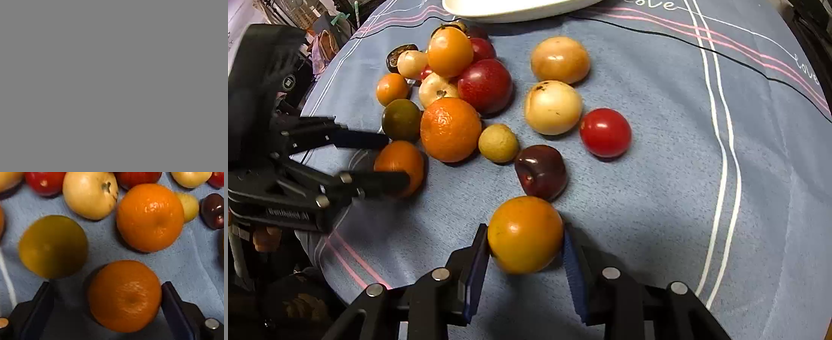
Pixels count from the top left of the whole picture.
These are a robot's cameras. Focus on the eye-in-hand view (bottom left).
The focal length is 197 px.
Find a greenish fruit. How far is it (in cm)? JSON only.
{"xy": [53, 246], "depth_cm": 10.3}
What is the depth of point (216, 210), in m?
0.147
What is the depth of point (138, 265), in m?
0.111
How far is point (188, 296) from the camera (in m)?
0.140
